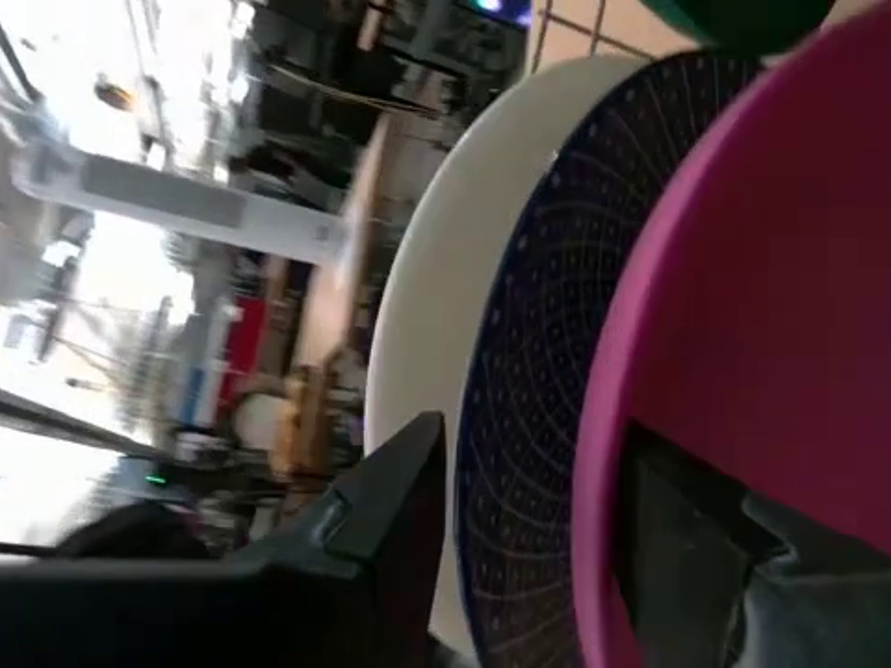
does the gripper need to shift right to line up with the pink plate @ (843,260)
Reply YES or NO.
YES.
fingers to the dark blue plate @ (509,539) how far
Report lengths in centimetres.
3.4 cm.
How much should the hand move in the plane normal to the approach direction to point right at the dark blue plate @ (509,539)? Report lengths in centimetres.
0.2 cm left and 3.2 cm down.
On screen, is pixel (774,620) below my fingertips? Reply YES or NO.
YES.
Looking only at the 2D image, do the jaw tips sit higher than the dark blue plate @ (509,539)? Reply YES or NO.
YES.
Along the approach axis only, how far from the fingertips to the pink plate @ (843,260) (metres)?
0.037 m.
